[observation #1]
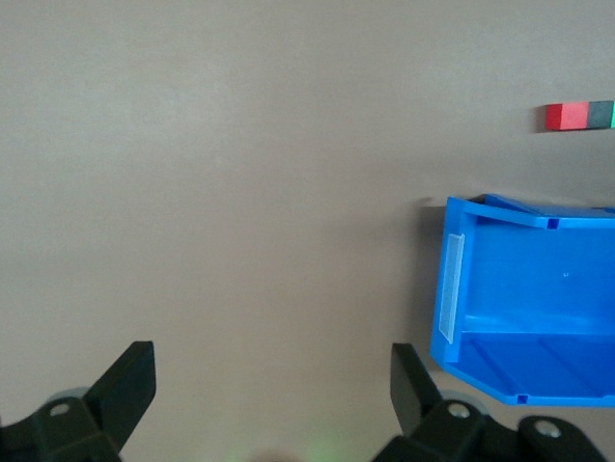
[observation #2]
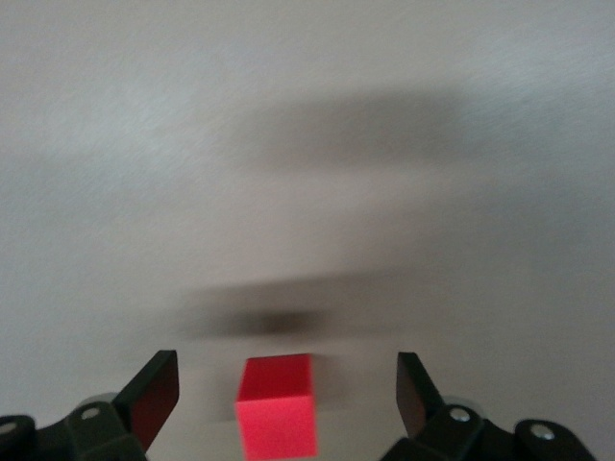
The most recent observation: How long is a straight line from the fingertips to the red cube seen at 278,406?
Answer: 1.5 cm
